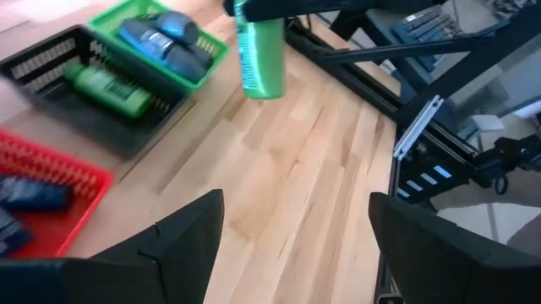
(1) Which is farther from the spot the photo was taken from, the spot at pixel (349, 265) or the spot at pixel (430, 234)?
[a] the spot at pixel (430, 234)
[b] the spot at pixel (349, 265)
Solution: [b]
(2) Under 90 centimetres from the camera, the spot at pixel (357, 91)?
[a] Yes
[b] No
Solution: [a]
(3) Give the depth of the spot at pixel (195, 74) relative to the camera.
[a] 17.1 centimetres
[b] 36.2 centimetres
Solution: [b]
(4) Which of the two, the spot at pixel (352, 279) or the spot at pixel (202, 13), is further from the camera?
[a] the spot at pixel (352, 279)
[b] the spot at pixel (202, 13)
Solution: [b]
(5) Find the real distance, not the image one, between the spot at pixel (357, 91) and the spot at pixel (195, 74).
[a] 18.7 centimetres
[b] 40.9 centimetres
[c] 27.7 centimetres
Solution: [b]
